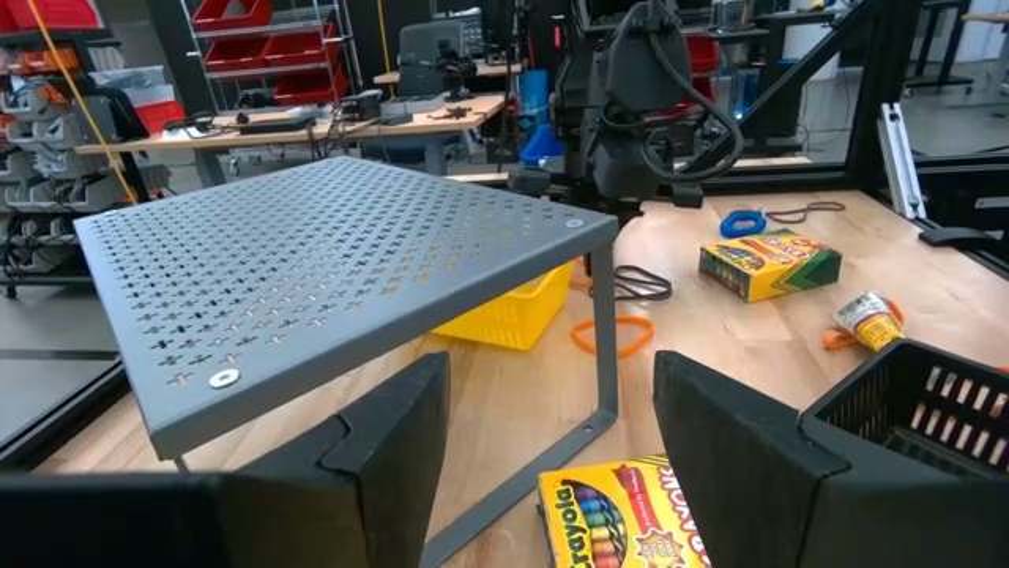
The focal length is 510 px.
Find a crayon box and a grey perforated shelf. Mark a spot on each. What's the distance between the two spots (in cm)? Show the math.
Crayon box: pixel (621, 513), depth ≈ 24.0 cm
Grey perforated shelf: pixel (330, 270), depth ≈ 23.6 cm
Difference in the image plane ≈ 17.8 cm
Depth difference = 24.0 - 23.6 = 0.4 cm
Total distance = √(difference in the image plane² + depth difference²) = √(17.8² + 0.4²) = 17.8 cm
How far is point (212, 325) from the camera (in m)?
0.198
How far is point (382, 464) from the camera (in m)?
0.066
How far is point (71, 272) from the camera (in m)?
2.542
